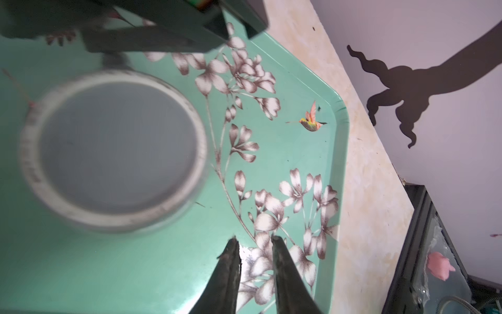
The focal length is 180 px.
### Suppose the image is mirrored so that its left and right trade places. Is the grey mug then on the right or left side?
Right

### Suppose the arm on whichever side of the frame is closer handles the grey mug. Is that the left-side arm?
Yes

